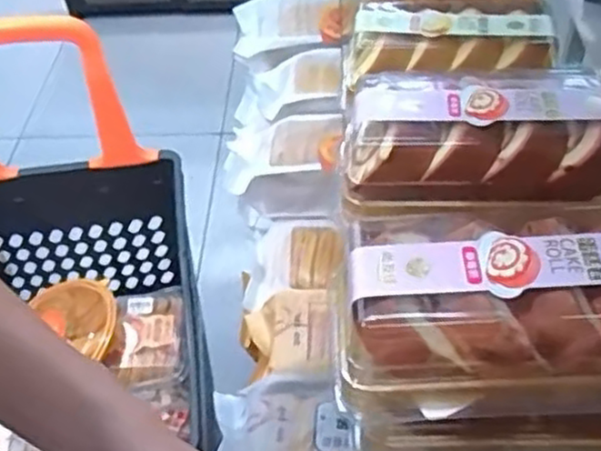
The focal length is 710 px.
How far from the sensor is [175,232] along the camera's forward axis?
1155mm

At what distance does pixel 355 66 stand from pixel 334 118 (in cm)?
18.7

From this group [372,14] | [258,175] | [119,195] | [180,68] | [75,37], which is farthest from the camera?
[180,68]

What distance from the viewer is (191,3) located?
2.358m

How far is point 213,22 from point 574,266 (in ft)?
6.746

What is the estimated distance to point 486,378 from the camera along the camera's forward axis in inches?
15.26

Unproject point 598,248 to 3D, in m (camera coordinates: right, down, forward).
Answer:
(0.162, 0.013, 0.384)

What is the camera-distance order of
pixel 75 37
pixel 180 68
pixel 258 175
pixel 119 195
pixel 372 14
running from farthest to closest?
pixel 180 68 > pixel 119 195 > pixel 75 37 > pixel 258 175 > pixel 372 14

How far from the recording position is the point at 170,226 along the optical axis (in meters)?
1.151

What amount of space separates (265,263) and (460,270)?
0.502 meters

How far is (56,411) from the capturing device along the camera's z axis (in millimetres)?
324

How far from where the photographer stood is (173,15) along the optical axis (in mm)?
2341

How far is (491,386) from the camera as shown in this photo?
1.287 feet

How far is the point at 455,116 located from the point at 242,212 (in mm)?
1424

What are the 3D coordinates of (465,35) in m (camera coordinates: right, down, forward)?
(0.152, -0.176, 0.656)

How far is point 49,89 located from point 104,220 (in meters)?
1.036

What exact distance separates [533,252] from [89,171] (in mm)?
808

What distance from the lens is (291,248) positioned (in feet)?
2.740

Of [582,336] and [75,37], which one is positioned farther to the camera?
[75,37]

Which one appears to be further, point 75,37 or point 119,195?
point 119,195

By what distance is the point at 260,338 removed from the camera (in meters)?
0.787

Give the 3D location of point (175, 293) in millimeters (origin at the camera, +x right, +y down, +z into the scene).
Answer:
(-211, 114, 1206)

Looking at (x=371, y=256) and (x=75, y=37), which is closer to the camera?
(x=371, y=256)
